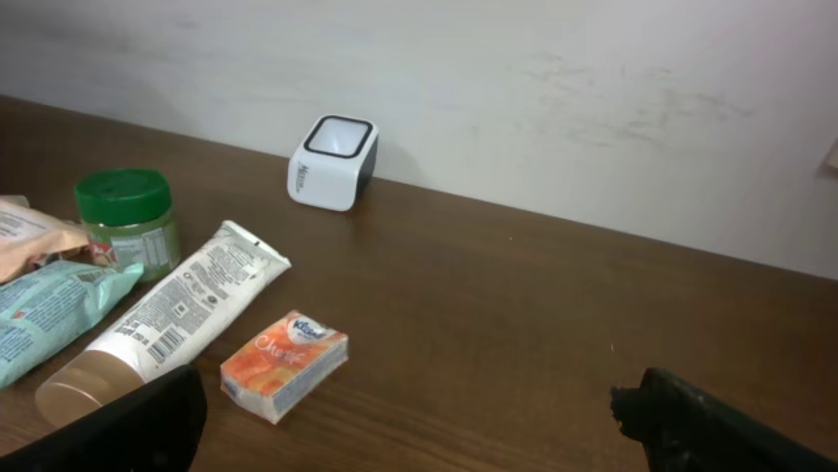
Question: In a 1x2 grid whose cells are indexed by decreasing x, which cell contains the orange tissue pack, column 0 or column 1?
Answer: Column 1

Question: For the shortest reach from an image edge to the tan pouch, should the arm enter from the left or right edge?
Answer: Left

Question: Would the NumPy slice img[:, :img.shape[1] // 2] include the tan pouch?
Answer: Yes

Question: Turned upside down by a half turn, would the image show the orange tissue pack in its right half?
Answer: Yes

Question: For a loop over y counting down from height-1 in top-left-origin pixel coordinates, which is reached first, the orange tissue pack or the tan pouch?
Answer: The orange tissue pack

